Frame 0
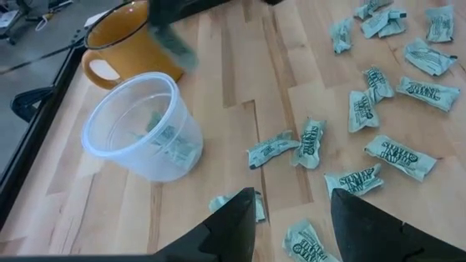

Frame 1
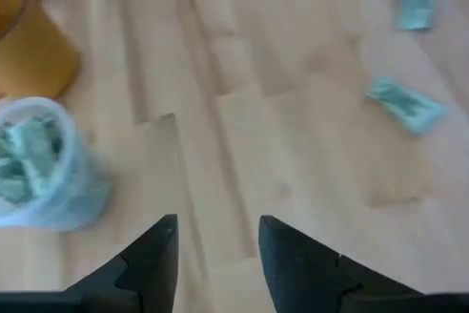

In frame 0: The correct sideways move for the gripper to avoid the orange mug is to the right.
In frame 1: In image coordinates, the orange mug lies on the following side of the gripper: left.
